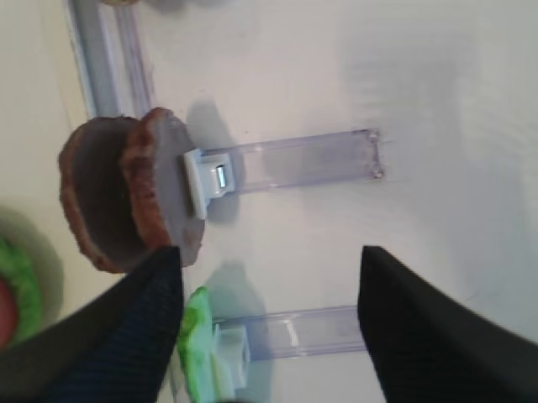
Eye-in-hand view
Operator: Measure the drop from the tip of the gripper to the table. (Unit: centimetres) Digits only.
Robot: 16
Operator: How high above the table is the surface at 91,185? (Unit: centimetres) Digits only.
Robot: 8
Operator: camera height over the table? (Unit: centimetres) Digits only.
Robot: 28
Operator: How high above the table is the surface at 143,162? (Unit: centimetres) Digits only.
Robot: 9
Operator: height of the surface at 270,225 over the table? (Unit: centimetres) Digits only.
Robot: 0
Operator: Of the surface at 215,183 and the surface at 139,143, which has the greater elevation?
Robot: surface at 139,143
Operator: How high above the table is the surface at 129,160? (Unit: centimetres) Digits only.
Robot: 9
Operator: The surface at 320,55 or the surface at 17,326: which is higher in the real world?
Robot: surface at 17,326
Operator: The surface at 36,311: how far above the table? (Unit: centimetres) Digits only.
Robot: 2
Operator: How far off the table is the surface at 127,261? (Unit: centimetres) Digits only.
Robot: 7
